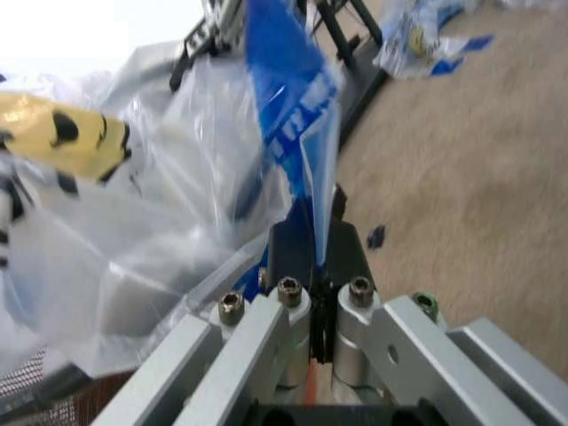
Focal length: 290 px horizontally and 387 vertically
<question>Report the depth value at point 359,99.</question>
<answer>112 cm</answer>
<question>When you look at this photo, can you tell me which of the two, point 461,221 or point 374,68, is positioned farther away from the camera that took it?</question>
<answer>Point 374,68</answer>
<question>What's the range from the camera to point 65,31?</question>
<answer>45 cm</answer>
<question>Can you tell if point 542,284 is closer to the camera than point 547,199? Return a boolean.</question>
<answer>True</answer>
<question>Looking at this photo, what's the depth of point 544,228?</question>
<answer>43 cm</answer>
<question>How far off is point 542,284 from point 547,199?</question>
<answer>12 cm</answer>
<question>Report the point-to-point distance between point 544,228 and point 461,221.</question>
<answer>12 cm</answer>
<question>Say how far point 374,68 is from point 65,31.</question>
<answer>105 cm</answer>
